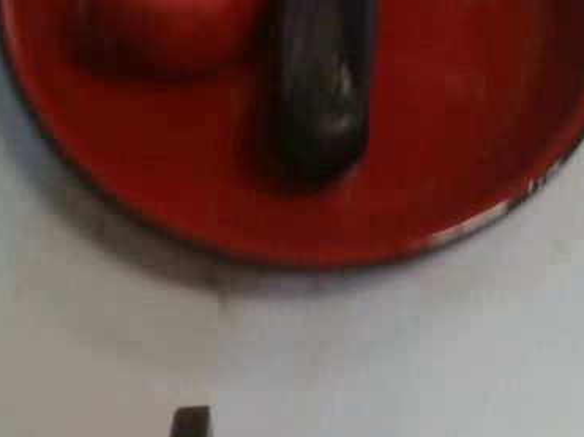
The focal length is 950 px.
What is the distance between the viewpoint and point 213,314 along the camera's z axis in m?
0.36

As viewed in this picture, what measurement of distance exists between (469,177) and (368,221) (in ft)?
0.15

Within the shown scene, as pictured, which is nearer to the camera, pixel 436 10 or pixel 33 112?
pixel 33 112

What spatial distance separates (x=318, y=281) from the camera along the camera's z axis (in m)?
0.37

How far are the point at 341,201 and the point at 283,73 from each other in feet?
0.18

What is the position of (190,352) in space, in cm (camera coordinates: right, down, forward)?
(-3.8, 5.1, 35.6)

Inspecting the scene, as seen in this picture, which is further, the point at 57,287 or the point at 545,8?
the point at 545,8

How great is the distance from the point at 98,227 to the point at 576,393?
0.633 feet

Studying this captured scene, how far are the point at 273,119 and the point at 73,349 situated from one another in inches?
4.51

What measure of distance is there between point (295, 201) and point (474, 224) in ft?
0.23

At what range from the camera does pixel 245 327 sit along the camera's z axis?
36.2cm

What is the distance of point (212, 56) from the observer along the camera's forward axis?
0.37 meters

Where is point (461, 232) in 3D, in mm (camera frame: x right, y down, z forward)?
(61, 5, 345)

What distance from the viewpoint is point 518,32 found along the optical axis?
410 mm

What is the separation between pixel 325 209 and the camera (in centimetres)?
37.4

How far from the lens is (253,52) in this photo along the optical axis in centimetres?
39.6

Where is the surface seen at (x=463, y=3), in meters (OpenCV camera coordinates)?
(0.072, -0.090, 0.414)

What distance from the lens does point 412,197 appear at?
0.38 m

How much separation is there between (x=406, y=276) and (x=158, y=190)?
10.2 cm

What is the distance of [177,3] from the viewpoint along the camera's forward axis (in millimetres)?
340

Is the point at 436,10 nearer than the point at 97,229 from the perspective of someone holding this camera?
No
